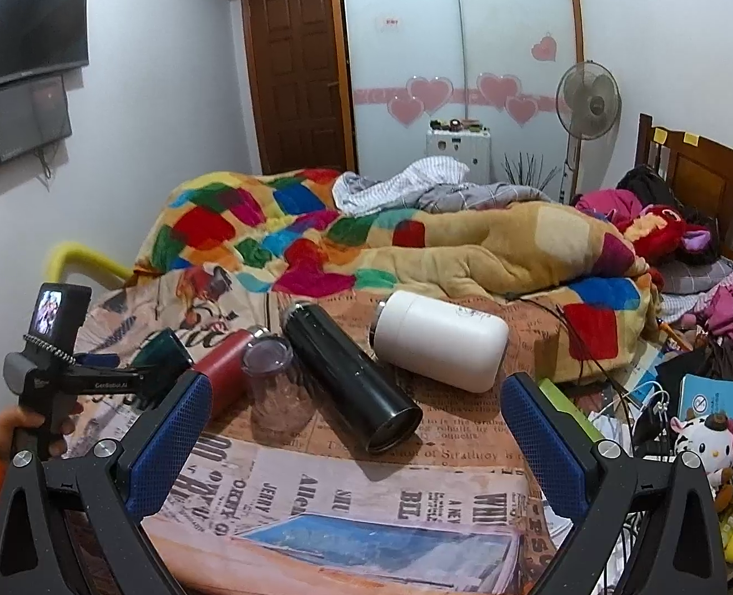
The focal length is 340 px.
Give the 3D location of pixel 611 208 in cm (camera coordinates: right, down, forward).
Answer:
(92.3, -31.8, 101.8)

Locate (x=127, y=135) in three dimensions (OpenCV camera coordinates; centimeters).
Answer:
(-122.2, -81.9, 130.4)

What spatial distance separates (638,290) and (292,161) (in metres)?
2.77

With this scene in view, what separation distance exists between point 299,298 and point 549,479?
0.60m

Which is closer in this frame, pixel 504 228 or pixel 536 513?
pixel 536 513

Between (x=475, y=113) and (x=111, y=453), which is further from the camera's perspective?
(x=475, y=113)

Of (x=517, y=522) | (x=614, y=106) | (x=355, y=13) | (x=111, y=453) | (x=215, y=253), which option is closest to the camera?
(x=111, y=453)

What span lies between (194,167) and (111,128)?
79.8cm

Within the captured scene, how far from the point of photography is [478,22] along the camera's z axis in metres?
1.47

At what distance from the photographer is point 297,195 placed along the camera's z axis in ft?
3.46

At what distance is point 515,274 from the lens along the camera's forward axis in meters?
0.64

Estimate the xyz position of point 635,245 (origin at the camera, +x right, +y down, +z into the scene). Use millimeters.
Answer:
(747, -132, 727)

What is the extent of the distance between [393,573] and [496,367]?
0.695ft

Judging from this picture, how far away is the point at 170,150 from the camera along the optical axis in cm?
168.7

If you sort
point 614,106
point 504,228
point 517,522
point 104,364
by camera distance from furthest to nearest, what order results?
point 614,106 → point 504,228 → point 104,364 → point 517,522

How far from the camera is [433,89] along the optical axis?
177.7 centimetres

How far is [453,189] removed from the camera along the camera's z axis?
0.84 metres

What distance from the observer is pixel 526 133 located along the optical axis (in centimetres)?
181.0

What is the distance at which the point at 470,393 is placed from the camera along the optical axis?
1.160 ft

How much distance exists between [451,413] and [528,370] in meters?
0.15

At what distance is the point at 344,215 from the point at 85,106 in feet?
4.44

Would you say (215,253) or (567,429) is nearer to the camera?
(567,429)

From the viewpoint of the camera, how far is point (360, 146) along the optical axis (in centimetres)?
204.9
